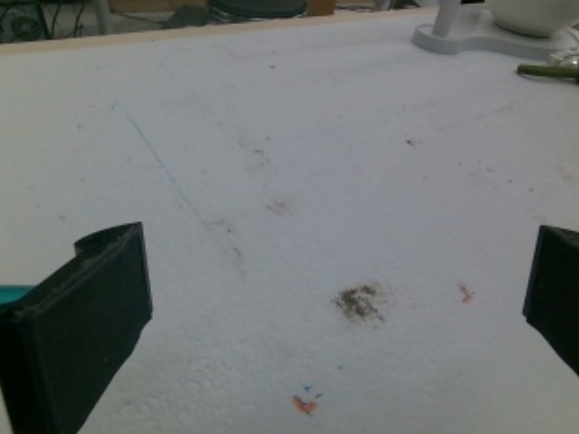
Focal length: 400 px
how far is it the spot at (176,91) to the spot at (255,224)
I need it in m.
Estimated: 0.161 meters.
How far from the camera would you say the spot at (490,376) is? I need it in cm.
That's 16.2 centimeters.
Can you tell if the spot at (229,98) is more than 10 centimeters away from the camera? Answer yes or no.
yes
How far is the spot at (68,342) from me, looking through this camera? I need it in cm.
It's roughly 6.2 centimeters from the lens.
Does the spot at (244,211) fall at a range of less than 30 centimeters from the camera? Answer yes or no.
yes
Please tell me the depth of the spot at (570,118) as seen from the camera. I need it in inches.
Around 14.0 inches.
